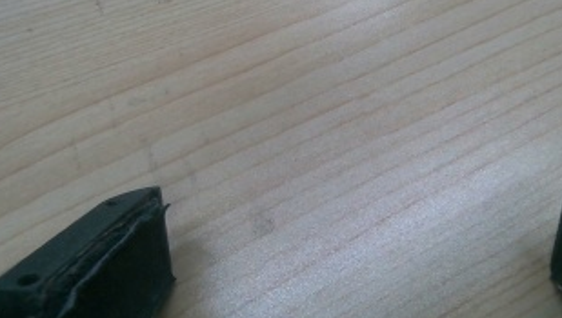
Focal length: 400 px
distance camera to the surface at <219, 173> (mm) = 113
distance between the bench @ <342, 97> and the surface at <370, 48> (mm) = 22
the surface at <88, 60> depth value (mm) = 138
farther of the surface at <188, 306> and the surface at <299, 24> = surface at <299, 24>
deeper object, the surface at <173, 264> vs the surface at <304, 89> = surface at <304, 89>
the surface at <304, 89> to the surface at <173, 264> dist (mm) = 63
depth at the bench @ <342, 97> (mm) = 121
